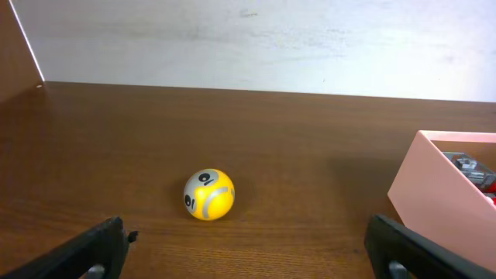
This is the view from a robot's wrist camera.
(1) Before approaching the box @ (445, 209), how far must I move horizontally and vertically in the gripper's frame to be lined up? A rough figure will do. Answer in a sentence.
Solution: Move 19 cm right and 9 cm down.
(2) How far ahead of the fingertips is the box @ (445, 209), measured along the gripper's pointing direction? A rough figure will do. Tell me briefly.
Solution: About 11 cm.
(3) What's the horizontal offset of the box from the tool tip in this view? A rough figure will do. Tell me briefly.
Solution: 19 cm right, more or less.
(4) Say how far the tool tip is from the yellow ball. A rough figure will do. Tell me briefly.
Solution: roughly 18 cm
